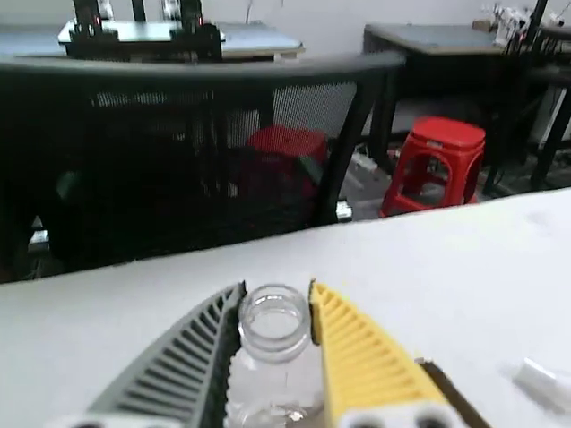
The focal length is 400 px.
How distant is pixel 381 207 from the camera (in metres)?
1.90

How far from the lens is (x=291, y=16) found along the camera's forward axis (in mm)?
2221

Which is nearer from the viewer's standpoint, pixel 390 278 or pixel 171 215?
pixel 390 278

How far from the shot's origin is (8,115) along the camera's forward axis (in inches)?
18.42

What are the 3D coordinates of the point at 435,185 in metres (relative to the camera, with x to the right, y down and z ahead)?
(0.736, -0.139, 1.992)

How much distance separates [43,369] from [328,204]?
1.652 ft

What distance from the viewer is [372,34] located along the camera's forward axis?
2383 mm

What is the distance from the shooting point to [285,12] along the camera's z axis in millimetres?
2203

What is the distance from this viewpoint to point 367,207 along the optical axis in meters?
1.93

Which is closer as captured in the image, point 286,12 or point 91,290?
point 91,290

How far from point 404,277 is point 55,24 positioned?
2.18 m

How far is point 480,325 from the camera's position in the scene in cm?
36.8

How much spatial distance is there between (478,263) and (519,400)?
0.530 feet

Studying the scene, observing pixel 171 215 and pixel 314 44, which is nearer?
pixel 171 215

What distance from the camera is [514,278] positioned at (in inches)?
16.46

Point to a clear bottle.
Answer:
[273,323]

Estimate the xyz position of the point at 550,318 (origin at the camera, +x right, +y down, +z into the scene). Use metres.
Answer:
(0.244, 0.096, 0.371)

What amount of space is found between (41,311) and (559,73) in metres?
2.21
